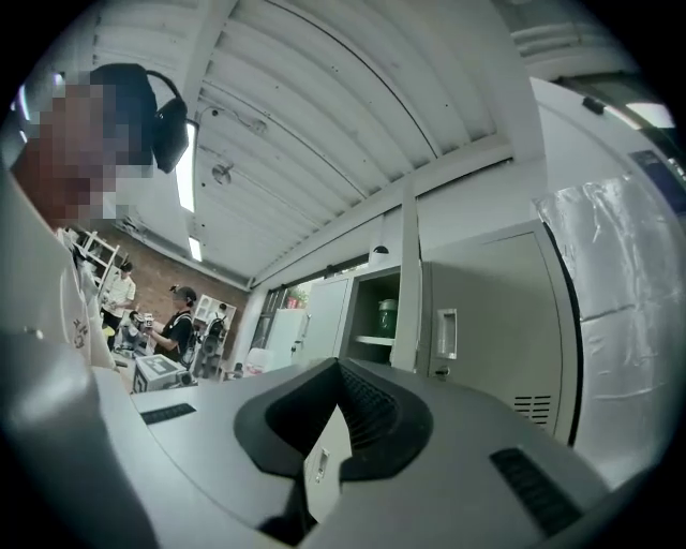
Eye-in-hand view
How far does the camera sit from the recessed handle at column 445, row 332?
About 300 mm from the camera.
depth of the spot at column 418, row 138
Its depth is about 883 mm.
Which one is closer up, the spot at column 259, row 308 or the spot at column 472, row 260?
It's the spot at column 472, row 260.
